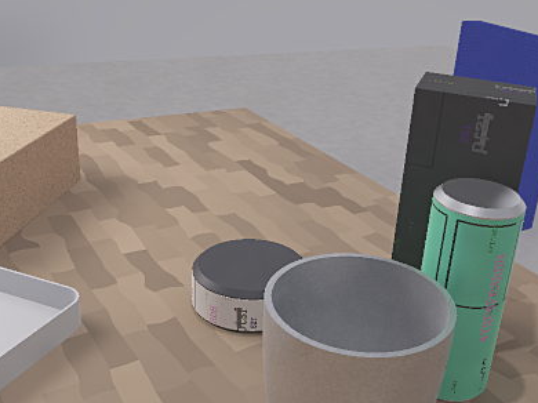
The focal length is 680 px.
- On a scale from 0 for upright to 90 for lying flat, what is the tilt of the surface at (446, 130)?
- Approx. 0°.
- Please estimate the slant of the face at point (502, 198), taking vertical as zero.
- Approx. 90°.
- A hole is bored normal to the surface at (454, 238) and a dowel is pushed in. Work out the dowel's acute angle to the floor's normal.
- Approx. 90°.
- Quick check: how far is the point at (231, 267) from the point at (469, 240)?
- Approx. 187mm.
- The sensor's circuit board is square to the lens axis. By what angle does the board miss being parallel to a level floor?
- Approx. 66°.
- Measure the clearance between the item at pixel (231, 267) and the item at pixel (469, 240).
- Approx. 86mm.
